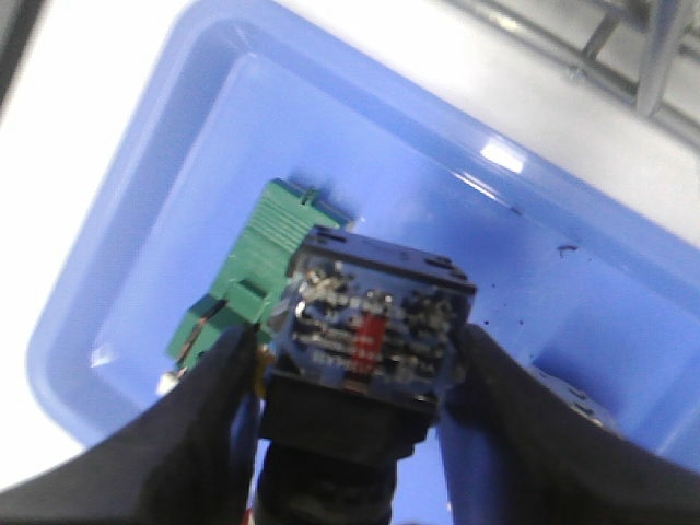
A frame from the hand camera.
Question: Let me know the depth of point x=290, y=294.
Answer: About 107 millimetres from the camera.

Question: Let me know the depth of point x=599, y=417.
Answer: About 238 millimetres from the camera.

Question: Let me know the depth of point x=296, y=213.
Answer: About 261 millimetres from the camera.

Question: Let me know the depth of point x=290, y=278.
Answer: About 110 millimetres from the camera.

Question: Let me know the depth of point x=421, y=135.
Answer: About 256 millimetres from the camera.

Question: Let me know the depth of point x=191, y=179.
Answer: About 302 millimetres from the camera.

